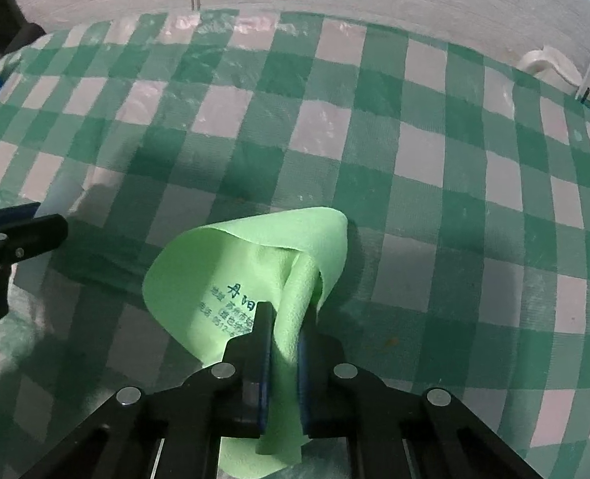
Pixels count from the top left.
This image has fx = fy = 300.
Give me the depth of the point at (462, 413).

The point at (462, 413) sits about 0.059 meters away.

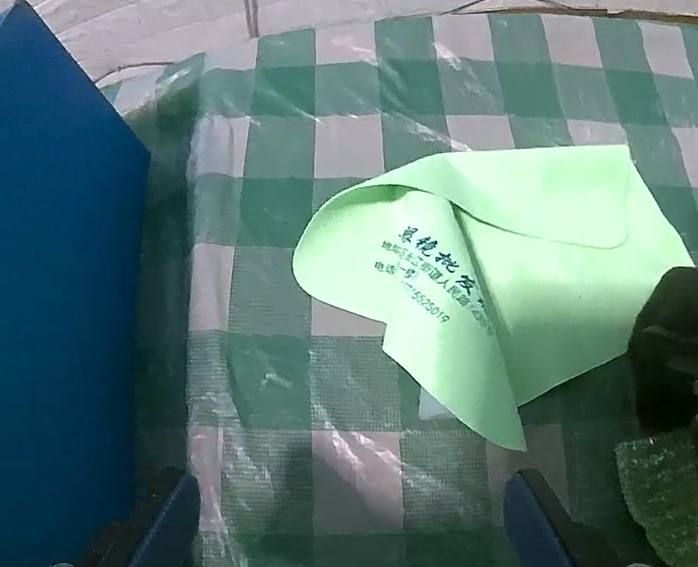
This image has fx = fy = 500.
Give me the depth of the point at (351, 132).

The point at (351, 132) sits about 0.219 meters away.

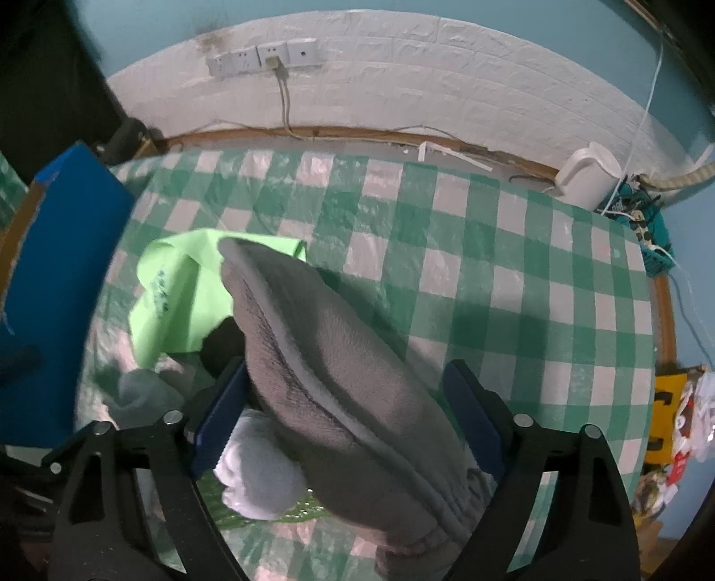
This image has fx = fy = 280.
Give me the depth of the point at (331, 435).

The point at (331, 435) sits about 0.096 meters away.

